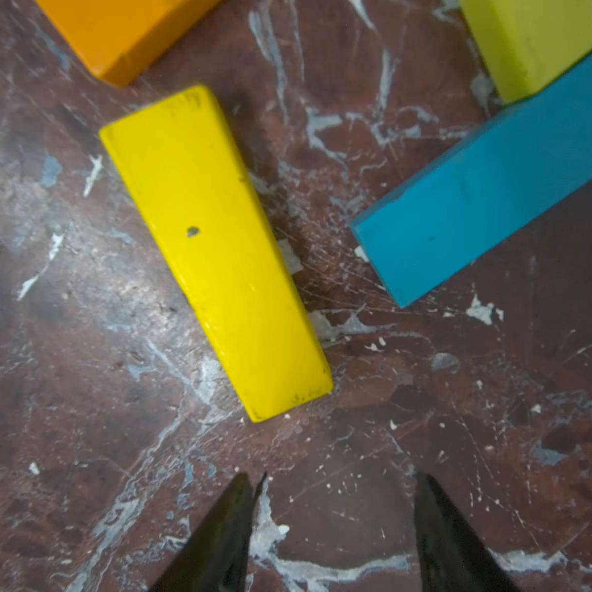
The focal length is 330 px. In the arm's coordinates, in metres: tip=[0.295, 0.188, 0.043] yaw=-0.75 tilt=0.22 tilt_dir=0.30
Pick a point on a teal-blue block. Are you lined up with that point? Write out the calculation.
Teal-blue block: at (566, 132)
Spot straight below the gripper: (322, 408)
Error right in the image ≈ 0.068 m
Error up in the image ≈ 0.091 m
Image right, in the arm's axes = (cos(yaw), sin(yaw)) = (cos(-0.75), sin(-0.75)) = (0.732, -0.682)
Image up, in the arm's axes = (-sin(yaw), cos(yaw)) = (0.682, 0.732)
Move = error right × image right + error up × image up = 0.068 × (0.732, -0.682) + 0.091 × (0.682, 0.732) = (0.112, 0.020) m
New position = tip + move = (0.295, 0.188) + (0.112, 0.020) = (0.407, 0.208) m
Distance to move = √(0.112² + 0.020²) = 0.114 m
Lined up (within 0.02 m)? 0.114 ≥ 0.02, so no
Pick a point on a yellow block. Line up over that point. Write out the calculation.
Yellow block: at (171, 146)
Spot straight below the gripper: (322, 408)
Error right in the image ≈ -0.041 m
Error up in the image ≈ 0.085 m
Image right, in the arm's axes = (cos(yaw), sin(yaw)) = (cos(-0.75), sin(-0.75)) = (0.732, -0.682)
Image up, in the arm's axes = (-sin(yaw), cos(yaw)) = (0.682, 0.732)
Move = error right × image right + error up × image up = -0.041 × (0.732, -0.682) + 0.085 × (0.682, 0.732) = (0.028, 0.090) m
New position = tip + move = (0.295, 0.188) + (0.028, 0.090) = (0.323, 0.278) m
Distance to move = √(0.028² + 0.090²) = 0.094 m
Lined up before the move (within 0.02 m)? 0.094 ≥ 0.02, so no
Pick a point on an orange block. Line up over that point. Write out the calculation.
Orange block: at (119, 33)
Spot straight below the gripper: (322, 408)
Error right in the image ≈ -0.050 m
Error up in the image ≈ 0.108 m
Image right, in the arm's axes = (cos(yaw), sin(yaw)) = (cos(-0.75), sin(-0.75)) = (0.732, -0.682)
Image up, in the arm's axes = (-sin(yaw), cos(yaw)) = (0.682, 0.732)
Move = error right × image right + error up × image up = -0.050 × (0.732, -0.682) + 0.108 × (0.682, 0.732) = (0.037, 0.113) m
New position = tip + move = (0.295, 0.188) + (0.037, 0.113) = (0.332, 0.301) m
Distance to move = √(0.037² + 0.113²) = 0.119 m
Lined up before the move (within 0.02 m)? 0.119 ≥ 0.02, so no
